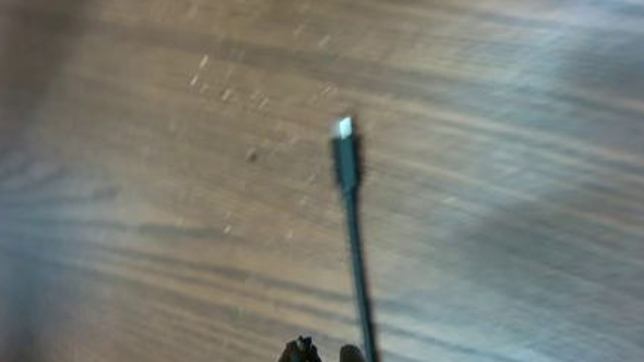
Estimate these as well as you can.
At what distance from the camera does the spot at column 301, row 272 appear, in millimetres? 219 millimetres.
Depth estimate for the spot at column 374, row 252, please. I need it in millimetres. 199 millimetres.
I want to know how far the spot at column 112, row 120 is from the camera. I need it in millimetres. 266 millimetres.
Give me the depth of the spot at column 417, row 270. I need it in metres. 0.190 metres.
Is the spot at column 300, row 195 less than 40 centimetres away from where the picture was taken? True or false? True.
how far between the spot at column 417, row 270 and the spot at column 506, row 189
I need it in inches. 1.9 inches.
